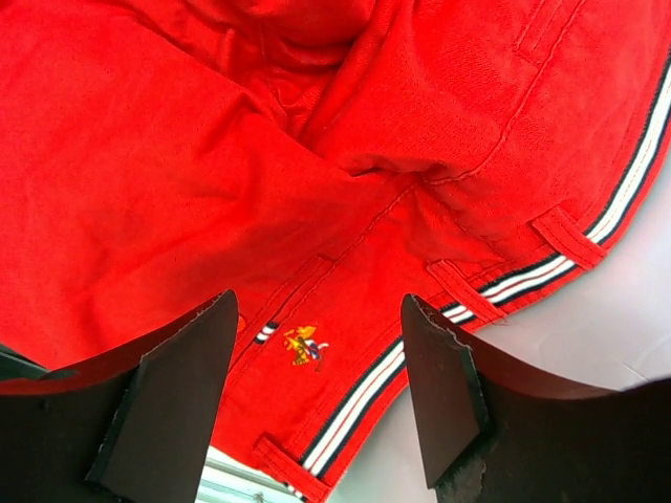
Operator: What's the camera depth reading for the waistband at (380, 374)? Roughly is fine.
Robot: Approximately 10 inches.
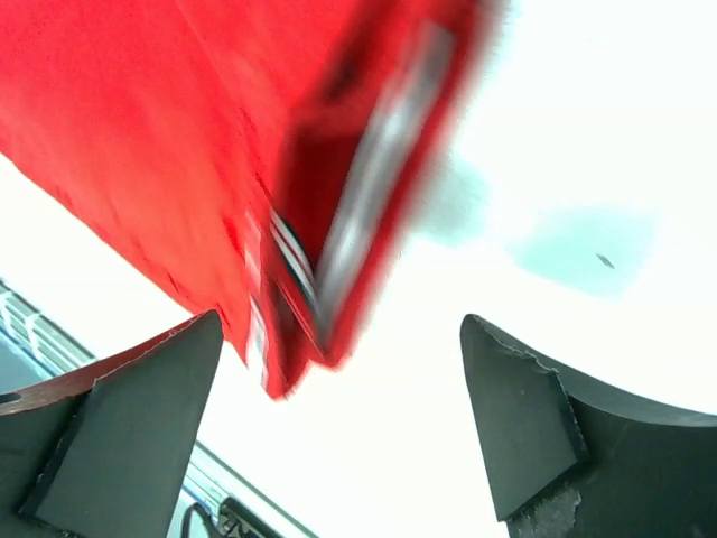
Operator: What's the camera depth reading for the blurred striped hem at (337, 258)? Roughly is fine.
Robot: Approximately 7 inches.
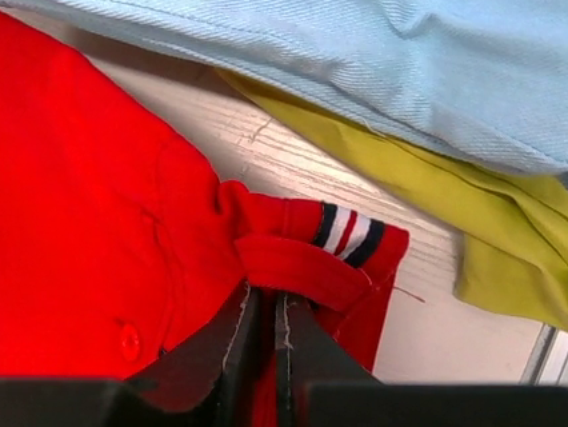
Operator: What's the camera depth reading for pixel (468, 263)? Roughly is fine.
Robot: Approximately 9 inches.
